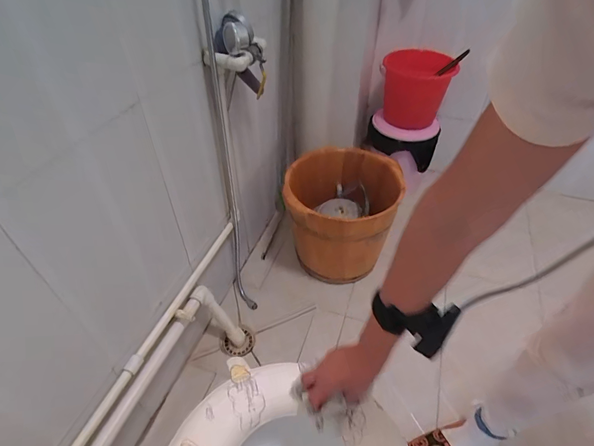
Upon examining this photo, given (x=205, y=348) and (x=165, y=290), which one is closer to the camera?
(x=165, y=290)

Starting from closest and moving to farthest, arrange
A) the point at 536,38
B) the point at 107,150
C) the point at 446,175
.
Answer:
the point at 536,38 → the point at 446,175 → the point at 107,150

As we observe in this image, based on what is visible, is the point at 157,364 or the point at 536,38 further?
the point at 157,364

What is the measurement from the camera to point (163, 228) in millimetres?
926

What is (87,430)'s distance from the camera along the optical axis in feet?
2.285

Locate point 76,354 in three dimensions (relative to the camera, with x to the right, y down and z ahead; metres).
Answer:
(-0.401, 0.240, 0.662)

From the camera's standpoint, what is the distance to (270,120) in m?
1.474

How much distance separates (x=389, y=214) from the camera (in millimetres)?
1015

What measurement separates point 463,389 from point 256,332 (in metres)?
0.584

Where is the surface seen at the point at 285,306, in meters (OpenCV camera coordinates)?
(-0.036, 0.264, 1.160)

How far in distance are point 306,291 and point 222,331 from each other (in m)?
0.295

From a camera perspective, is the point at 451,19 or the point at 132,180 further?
the point at 451,19

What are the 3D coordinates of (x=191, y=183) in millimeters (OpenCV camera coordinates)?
(-282, -106, 976)

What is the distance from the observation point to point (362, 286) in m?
1.202

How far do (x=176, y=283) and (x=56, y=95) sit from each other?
489 millimetres

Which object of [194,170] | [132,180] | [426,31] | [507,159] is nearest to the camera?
[507,159]

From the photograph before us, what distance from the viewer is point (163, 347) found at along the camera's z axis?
2.766 feet

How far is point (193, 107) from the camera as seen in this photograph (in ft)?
2.821

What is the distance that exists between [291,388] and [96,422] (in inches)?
16.56

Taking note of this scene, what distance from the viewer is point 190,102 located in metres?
0.846

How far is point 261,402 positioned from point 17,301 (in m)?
0.390

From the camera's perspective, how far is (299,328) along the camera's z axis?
1118 millimetres

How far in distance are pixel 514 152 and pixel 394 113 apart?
1.118 meters
